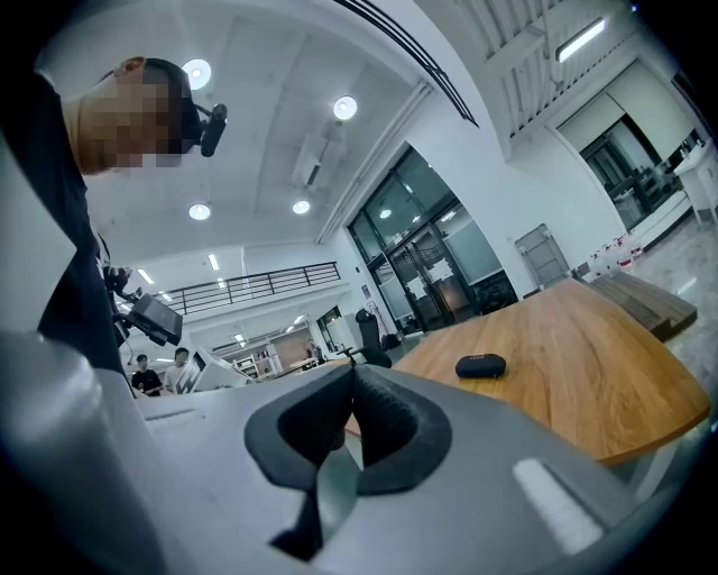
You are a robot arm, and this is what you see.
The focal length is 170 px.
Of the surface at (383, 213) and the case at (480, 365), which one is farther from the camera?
surface at (383, 213)
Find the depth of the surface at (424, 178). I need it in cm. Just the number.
346
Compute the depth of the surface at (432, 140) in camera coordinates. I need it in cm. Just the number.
271
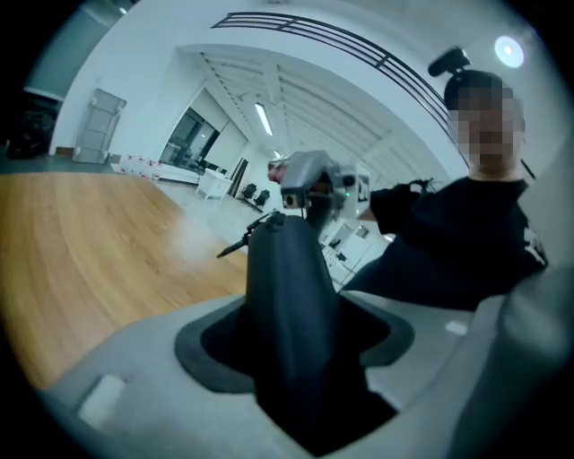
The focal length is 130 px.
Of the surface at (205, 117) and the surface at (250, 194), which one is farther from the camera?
surface at (250, 194)
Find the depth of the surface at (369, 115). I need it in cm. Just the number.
121
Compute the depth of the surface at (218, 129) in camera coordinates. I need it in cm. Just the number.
323
